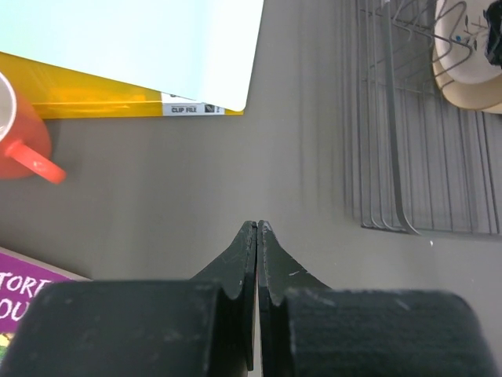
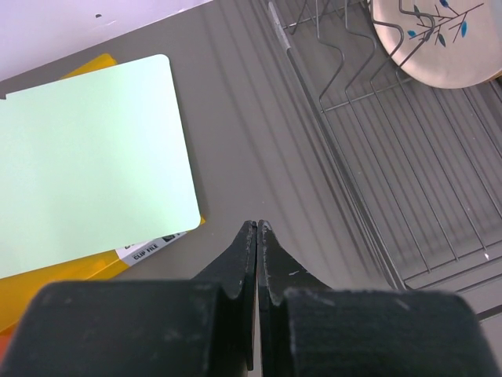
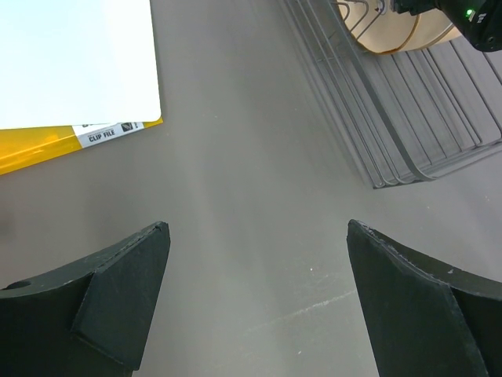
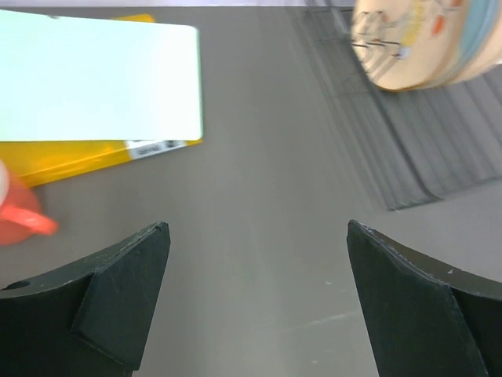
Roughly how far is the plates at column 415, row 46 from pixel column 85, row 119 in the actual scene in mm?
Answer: 443 millimetres
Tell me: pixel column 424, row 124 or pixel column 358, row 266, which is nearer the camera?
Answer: pixel column 358, row 266
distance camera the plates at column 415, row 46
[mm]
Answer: 404 millimetres
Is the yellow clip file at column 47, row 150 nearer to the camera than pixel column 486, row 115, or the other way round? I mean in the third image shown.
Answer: the yellow clip file at column 47, row 150
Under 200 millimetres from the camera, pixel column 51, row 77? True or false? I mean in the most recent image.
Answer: false
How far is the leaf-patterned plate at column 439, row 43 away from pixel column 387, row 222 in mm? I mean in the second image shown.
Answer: 180 millimetres
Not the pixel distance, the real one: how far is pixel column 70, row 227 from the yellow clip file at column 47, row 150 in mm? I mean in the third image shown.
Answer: 86 millimetres
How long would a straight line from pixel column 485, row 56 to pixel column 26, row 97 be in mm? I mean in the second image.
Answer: 482 millimetres
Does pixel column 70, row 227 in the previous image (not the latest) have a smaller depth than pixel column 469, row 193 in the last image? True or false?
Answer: true
